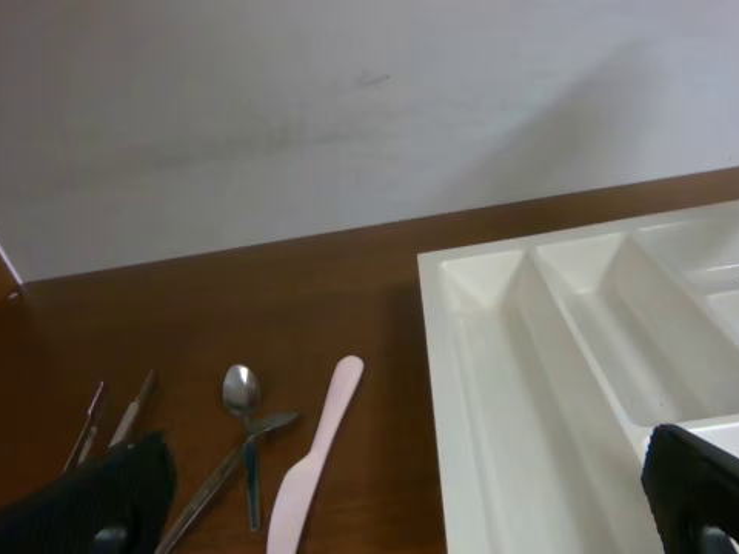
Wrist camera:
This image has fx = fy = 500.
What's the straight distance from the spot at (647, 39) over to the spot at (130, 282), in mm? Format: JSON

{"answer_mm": 656}

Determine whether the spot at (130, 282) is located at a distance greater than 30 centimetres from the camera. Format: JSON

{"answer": true}

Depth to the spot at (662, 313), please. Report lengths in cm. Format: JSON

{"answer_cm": 33.5}

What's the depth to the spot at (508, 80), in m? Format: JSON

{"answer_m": 0.541}

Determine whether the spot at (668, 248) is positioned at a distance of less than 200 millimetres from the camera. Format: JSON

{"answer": false}

